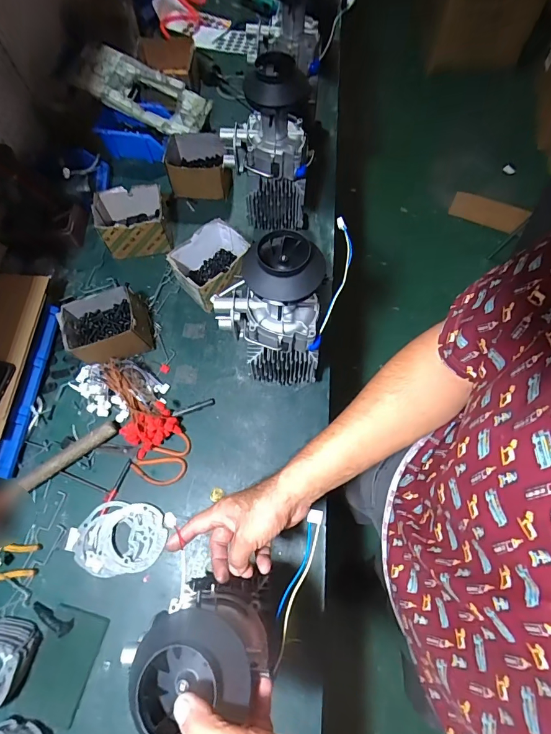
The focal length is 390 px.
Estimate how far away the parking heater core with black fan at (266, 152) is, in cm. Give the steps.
Edges: (263, 53), (272, 230)
Real size: about 33.7 cm
Size in the image = sqrt((272 - 263)^2 + (230 - 53)^2) = 177 px
Depth = focal length * real size / size in the image = 390 * 33.7 / 177 = 74.3 cm
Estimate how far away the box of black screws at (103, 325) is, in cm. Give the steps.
Edges: (62, 340), (150, 317)
Real size: about 17.9 cm
Size in the image = sqrt((150 - 62)^2 + (340 - 317)^2) = 91 px
Depth = focal length * real size / size in the image = 390 * 17.9 / 91 = 76.7 cm
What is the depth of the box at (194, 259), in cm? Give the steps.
Edges: (182, 288), (241, 234)
Real size: about 16.4 cm
Size in the image = sqrt((241 - 182)^2 + (288 - 234)^2) = 80 px
Depth = focal length * real size / size in the image = 390 * 16.4 / 80 = 79.9 cm
